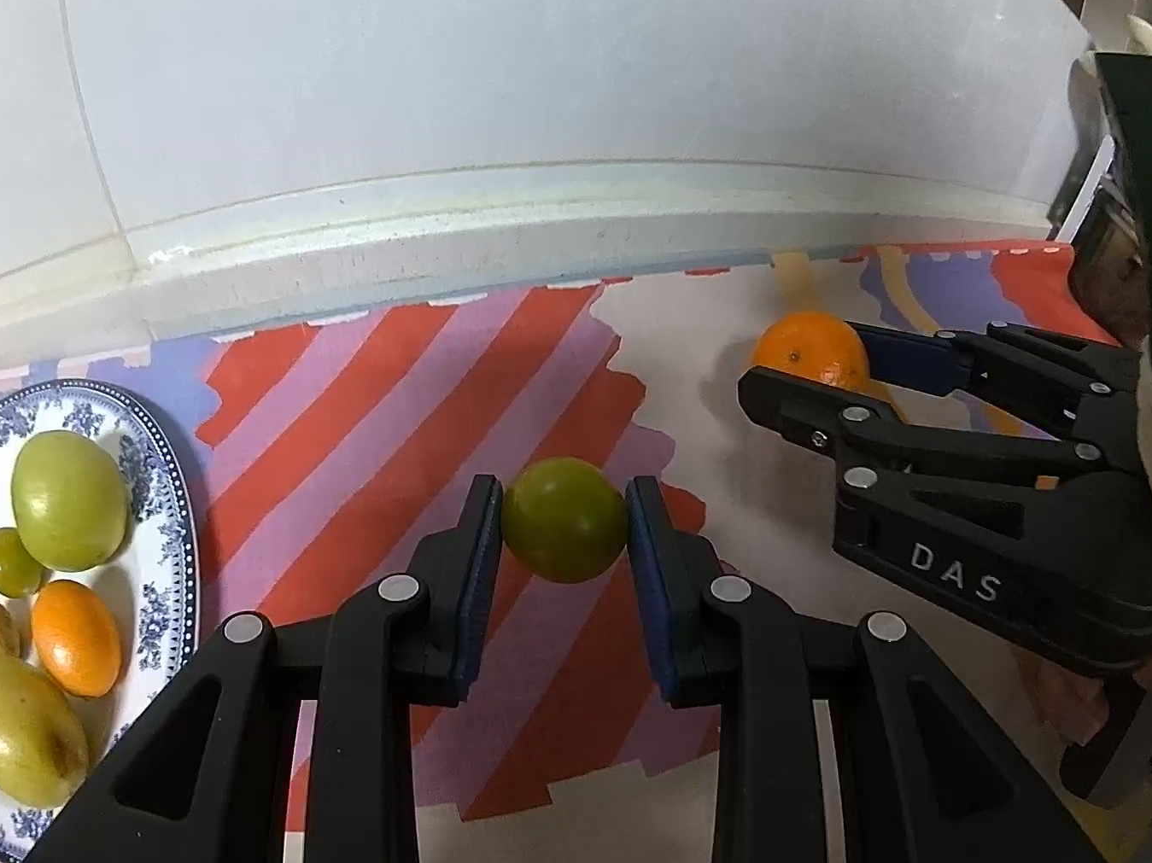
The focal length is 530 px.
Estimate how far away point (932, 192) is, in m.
0.283
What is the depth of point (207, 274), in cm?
17.8
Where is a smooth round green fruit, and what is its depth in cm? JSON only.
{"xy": [562, 516], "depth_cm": 10.4}
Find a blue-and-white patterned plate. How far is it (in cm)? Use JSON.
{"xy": [149, 585], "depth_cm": 11.8}
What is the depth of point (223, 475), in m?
0.159
